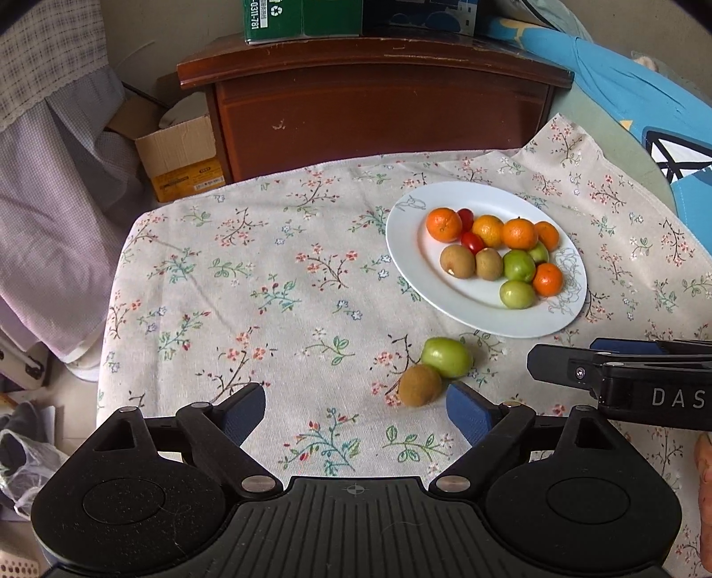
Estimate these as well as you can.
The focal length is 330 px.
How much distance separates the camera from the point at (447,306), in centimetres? 24.4 cm.
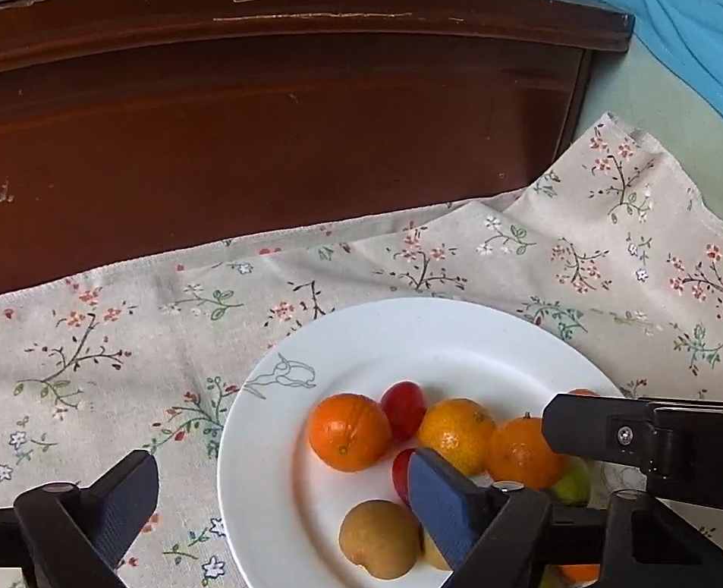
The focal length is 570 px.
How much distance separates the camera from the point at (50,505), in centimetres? 8.4 cm.
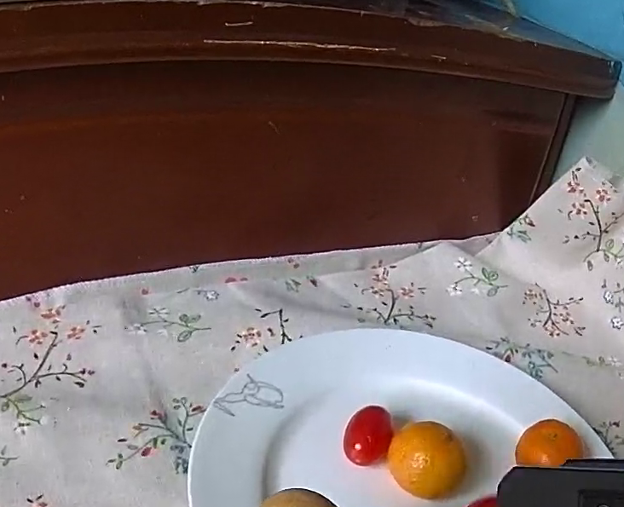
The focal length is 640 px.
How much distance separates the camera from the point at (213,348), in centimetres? 31.2 cm.
